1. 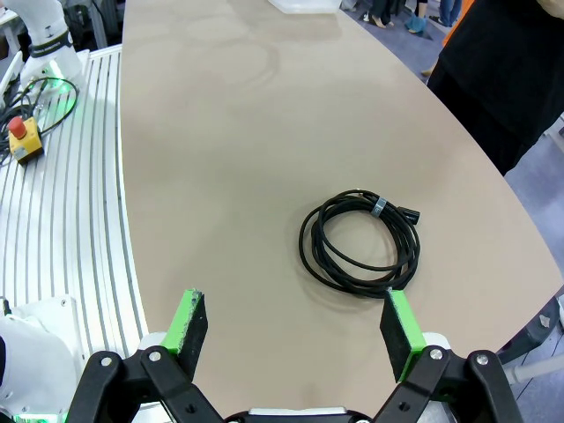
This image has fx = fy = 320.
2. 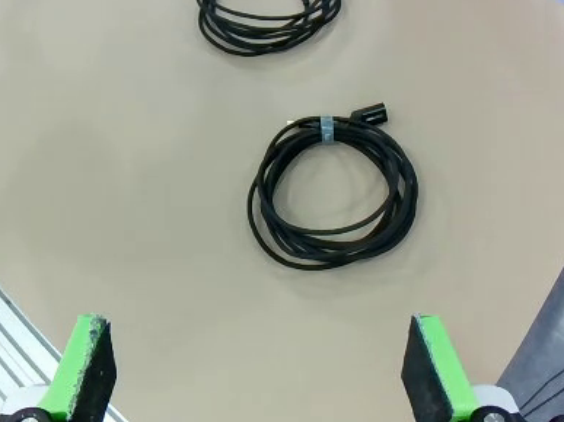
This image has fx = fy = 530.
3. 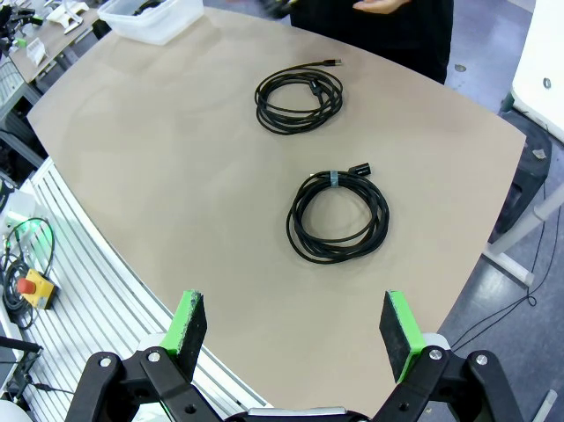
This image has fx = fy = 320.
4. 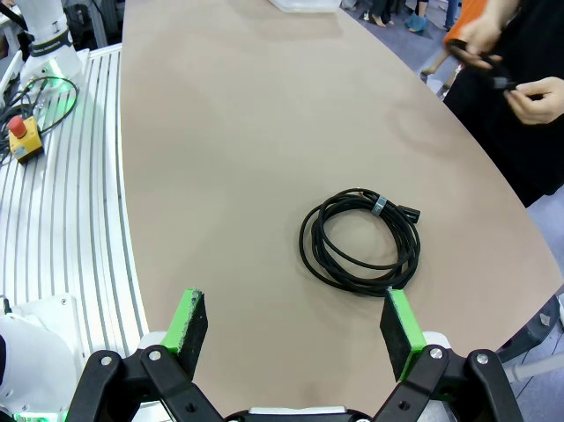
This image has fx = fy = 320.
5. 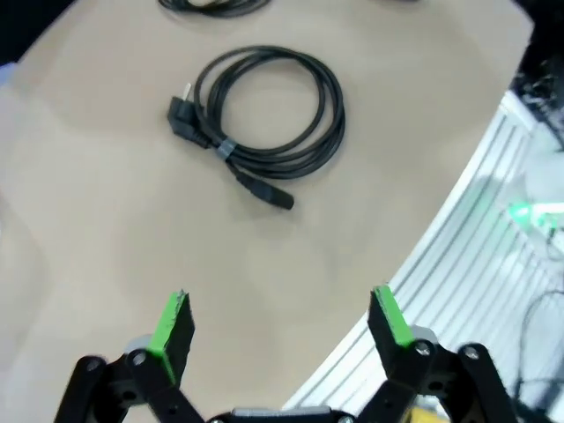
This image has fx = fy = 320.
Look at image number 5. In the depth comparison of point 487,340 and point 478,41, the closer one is point 478,41.
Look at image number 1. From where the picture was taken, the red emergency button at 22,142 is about 516 mm away.
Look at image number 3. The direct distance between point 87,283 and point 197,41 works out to 649 mm.
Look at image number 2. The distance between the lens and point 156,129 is 493 mm.
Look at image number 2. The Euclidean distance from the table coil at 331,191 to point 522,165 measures 177 mm.
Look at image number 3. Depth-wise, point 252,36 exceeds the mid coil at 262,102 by 108 mm.
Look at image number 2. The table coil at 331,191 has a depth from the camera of 452 mm.
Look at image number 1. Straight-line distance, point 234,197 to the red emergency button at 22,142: 547 mm.
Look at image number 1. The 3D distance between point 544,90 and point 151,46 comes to 883 mm.
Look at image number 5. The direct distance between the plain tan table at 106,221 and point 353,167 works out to 275 mm.
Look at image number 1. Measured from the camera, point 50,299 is 409 mm away.
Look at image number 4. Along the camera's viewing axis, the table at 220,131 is 446 mm out.
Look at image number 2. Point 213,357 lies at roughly 410 mm from the camera.
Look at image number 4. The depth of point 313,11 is 714 mm.
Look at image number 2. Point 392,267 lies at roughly 423 mm from the camera.
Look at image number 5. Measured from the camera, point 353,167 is 332 mm away.
